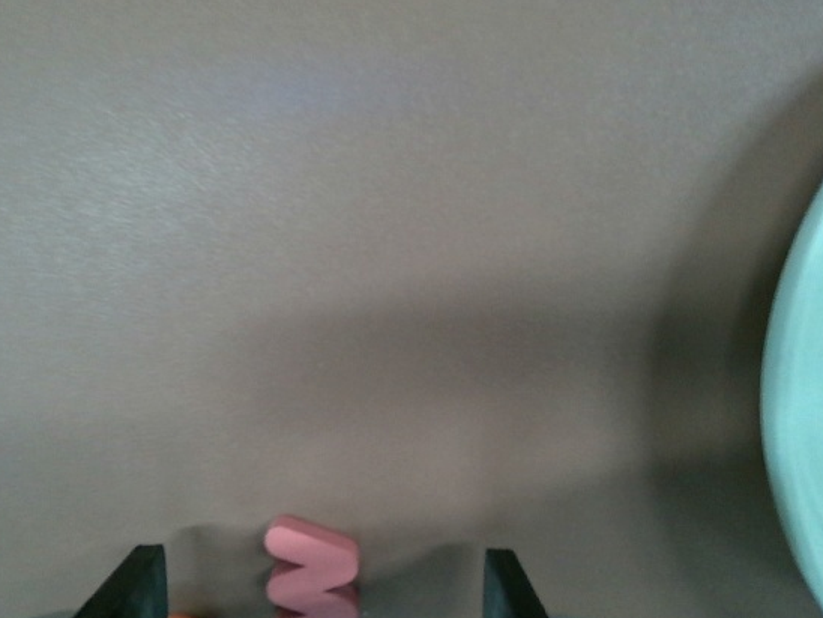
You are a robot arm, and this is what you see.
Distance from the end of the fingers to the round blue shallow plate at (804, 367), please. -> The round blue shallow plate at (804, 367) lies roughly 12.8 cm from the fingertips.
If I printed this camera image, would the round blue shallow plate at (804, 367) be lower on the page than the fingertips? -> No.
